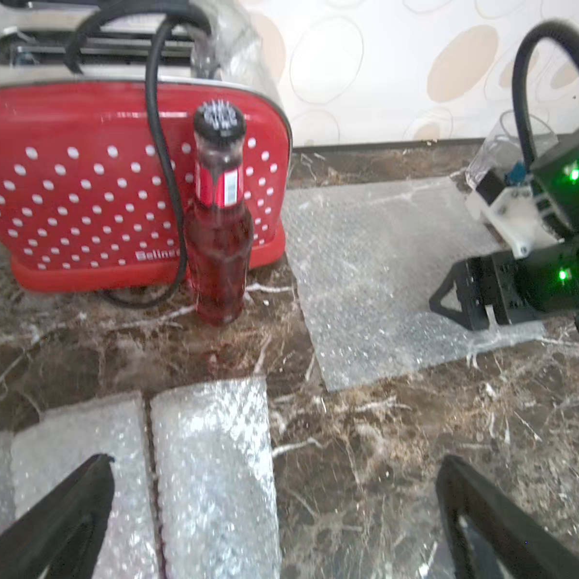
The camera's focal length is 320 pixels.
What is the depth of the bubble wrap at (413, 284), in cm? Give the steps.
Real size ≈ 25.7 cm
Edge pixels: (386, 182), (435, 364)
Apparent size = √((435 − 386)² + (364 − 182)²) = 188 px
Depth = focal length × real size ÷ apparent size = 320 × 25.7 ÷ 188 = 43.7 cm
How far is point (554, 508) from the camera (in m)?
0.311
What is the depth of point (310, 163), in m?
0.483
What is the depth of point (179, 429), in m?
0.238
